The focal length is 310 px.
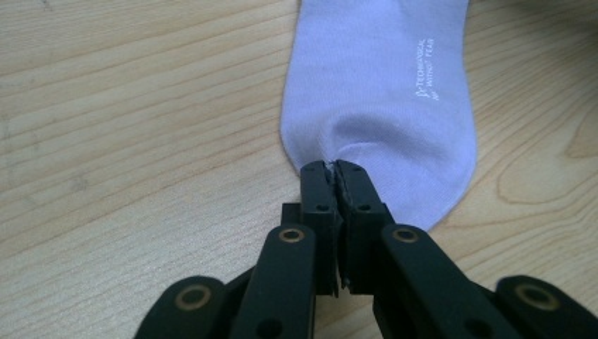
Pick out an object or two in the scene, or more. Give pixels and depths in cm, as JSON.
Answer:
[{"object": "sock", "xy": [381, 91], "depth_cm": 13.3}]

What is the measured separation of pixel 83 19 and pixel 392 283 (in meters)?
0.170

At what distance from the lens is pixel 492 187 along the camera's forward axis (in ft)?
0.409

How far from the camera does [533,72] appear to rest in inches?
6.03

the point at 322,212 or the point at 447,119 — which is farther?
the point at 447,119

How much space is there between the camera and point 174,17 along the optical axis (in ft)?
0.480

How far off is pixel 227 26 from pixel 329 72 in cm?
5.5

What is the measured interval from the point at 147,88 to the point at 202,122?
2.9cm

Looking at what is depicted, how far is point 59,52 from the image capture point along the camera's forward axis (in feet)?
0.434

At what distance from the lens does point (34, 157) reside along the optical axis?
0.369ft

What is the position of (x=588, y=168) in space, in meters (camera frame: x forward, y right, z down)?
(0.132, 0.126, 0.000)

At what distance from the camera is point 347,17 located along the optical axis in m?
0.149

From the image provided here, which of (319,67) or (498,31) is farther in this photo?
(498,31)

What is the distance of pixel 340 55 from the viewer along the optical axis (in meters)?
0.142

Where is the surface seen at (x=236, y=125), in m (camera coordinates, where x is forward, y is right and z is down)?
(0.126, -0.026, -0.018)

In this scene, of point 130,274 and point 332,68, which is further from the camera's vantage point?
point 332,68

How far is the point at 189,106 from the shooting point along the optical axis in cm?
12.7

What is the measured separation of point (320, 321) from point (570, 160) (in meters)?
0.129
